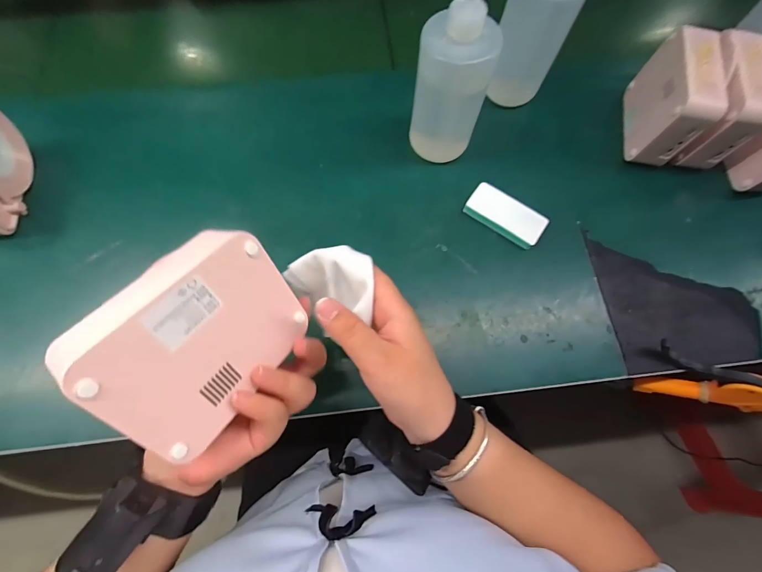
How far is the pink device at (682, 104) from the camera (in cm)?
43.1
